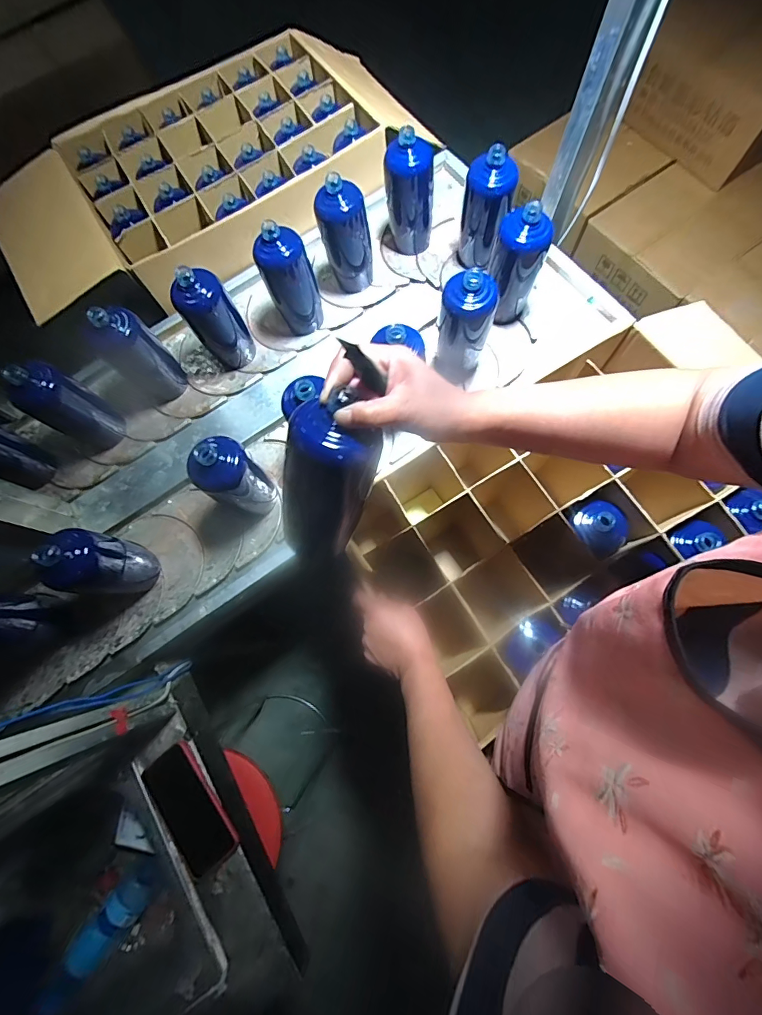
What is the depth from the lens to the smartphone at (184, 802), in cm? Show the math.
Edges: (160, 756), (219, 865)
Real size across the line of sight ≈ 18.1 cm
Apparent size = √((219 - 160)² + (865 - 756)²) = 124 px
Focal length ≈ 410 px
Distance from the camera = focal length × real size / apparent size = 410 × 18.1 / 124 = 59.8 cm
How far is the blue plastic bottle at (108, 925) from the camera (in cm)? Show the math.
Edges: (151, 871), (70, 975)
Real size across the line of sight ≈ 21.8 cm
Apparent size = √((151 - 70)² + (975 - 871)²) = 132 px
Distance from the camera = focal length × real size / apparent size = 410 × 21.8 / 132 = 67.7 cm
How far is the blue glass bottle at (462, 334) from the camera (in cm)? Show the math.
Edges: (480, 269), (453, 382)
Real size across the line of sight ≈ 18.9 cm
Apparent size = √((480 - 453)² + (382 - 269)²) = 116 px
Distance from the camera = focal length × real size / apparent size = 410 × 18.9 / 116 = 66.8 cm
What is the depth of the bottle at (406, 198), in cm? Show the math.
Edges: (410, 126), (404, 255)
Real size across the line of sight ≈ 23.4 cm
Apparent size = √((410 - 404)² + (255 - 126)²) = 129 px
Distance from the camera = focal length × real size / apparent size = 410 × 23.4 / 129 = 74.4 cm
